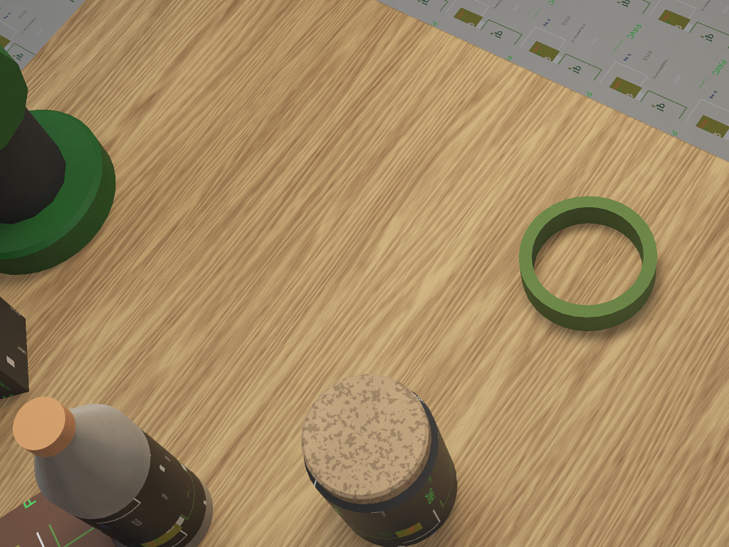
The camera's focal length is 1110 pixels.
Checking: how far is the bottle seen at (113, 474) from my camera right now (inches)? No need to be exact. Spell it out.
Twenty-five inches
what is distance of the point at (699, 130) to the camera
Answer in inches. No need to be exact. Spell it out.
Sixty-eight inches
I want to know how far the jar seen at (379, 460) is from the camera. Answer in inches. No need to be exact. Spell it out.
Twenty-five inches
